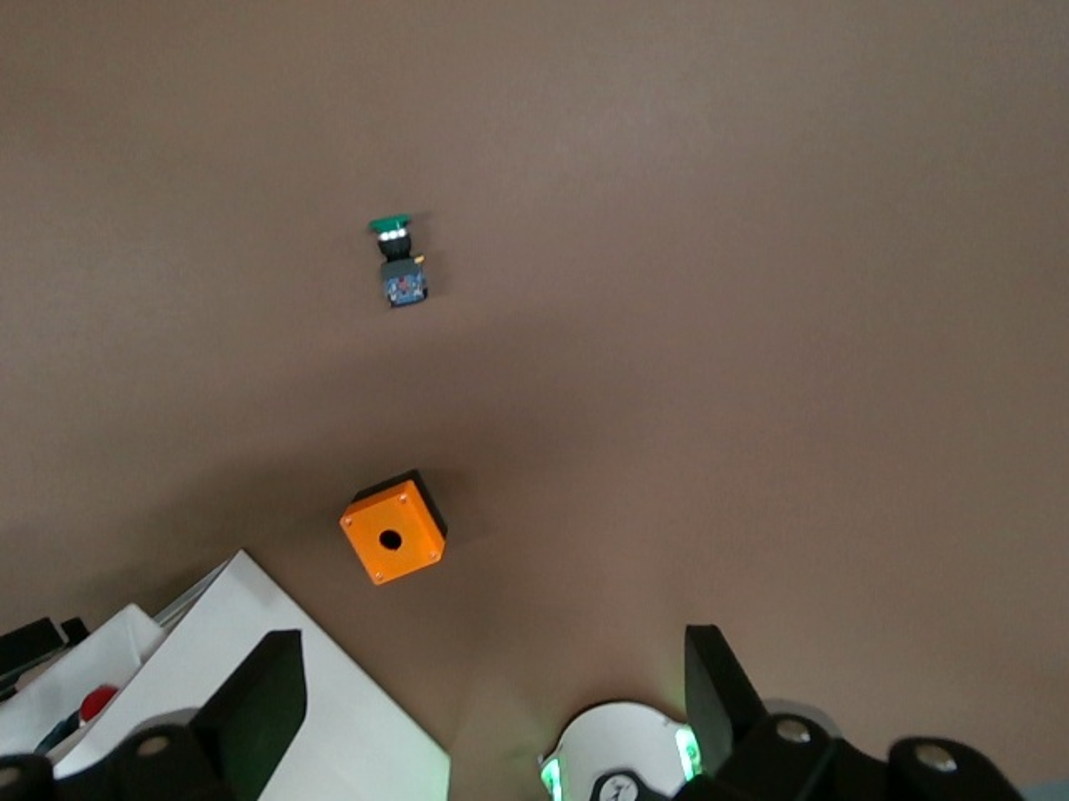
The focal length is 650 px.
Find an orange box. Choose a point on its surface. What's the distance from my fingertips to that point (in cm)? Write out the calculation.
Where the fingertips would meet: at (496, 638), depth ≈ 16.4 cm
Orange box: at (395, 529), depth ≈ 61.2 cm
Forward = object depth - fingertip depth = 61.2 - 16.4 = 44.8 cm
Right of the fingertips ≈ -12.5 cm
Down from the fingertips ≈ 6.0 cm
Distance = sqrt(forward^2 + right^2 + down^2) = sqrt(44.8^2 + (-12.5)^2 + 6.0^2) = 46.9 cm
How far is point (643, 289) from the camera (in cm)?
61.1
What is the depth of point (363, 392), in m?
0.639
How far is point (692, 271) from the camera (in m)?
0.606
